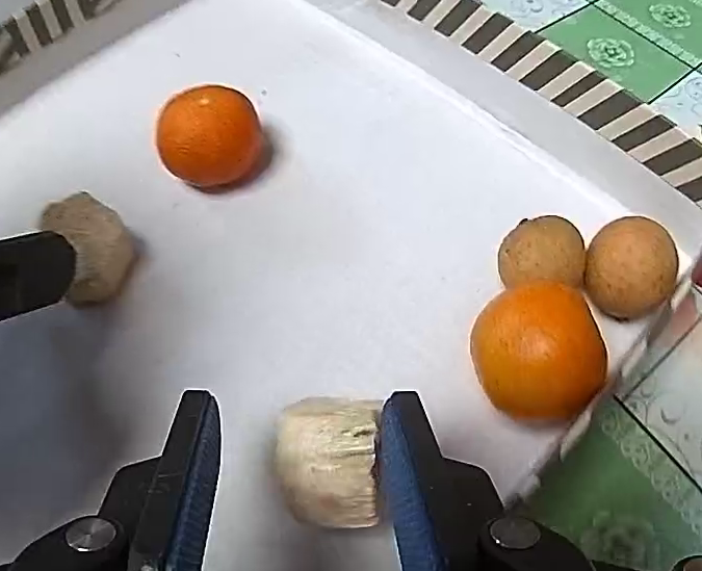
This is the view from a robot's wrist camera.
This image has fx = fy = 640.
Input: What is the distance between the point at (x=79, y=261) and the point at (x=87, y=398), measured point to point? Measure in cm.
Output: roughly 3.8 cm
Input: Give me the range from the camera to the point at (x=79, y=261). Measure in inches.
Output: Approximately 6.6 in.
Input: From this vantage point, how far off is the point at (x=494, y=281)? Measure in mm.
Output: 175 mm, roughly.
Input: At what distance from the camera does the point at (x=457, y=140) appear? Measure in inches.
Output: Looks like 8.0 in.
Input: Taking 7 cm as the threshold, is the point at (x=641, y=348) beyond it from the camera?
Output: yep
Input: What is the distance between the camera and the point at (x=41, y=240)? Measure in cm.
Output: The point at (x=41, y=240) sits about 14.1 cm away.
